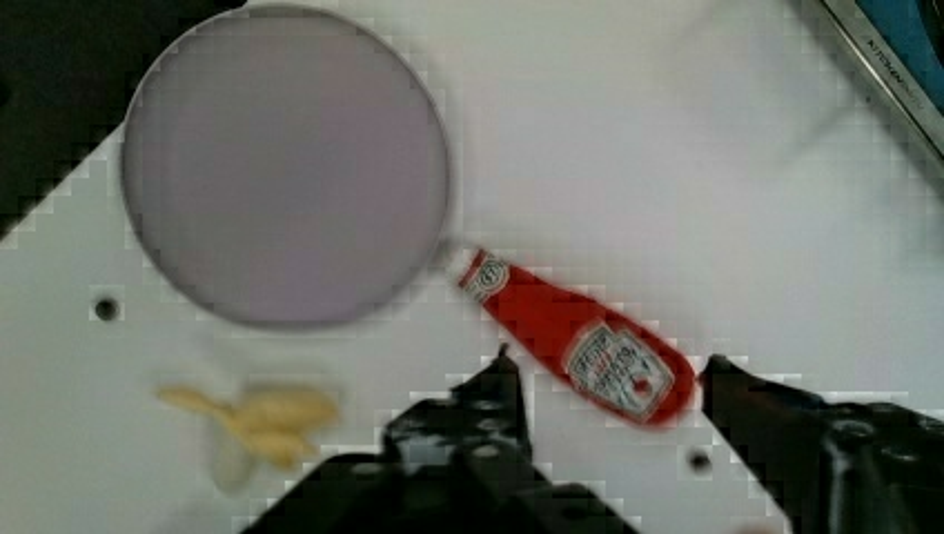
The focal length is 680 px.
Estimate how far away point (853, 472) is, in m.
0.117
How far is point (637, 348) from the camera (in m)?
0.500
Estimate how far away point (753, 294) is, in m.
0.532
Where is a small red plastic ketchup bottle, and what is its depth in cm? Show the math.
Position in the image: (595, 348)
Endpoints: (453, 254), (682, 407)
Span in the image = sqrt((682 - 453)^2 + (407 - 254)^2) = 275 px
True span: about 20.3 cm
Depth = focal length * true span / span in the image = 680 * 20.3 / 275 = 50.2 cm
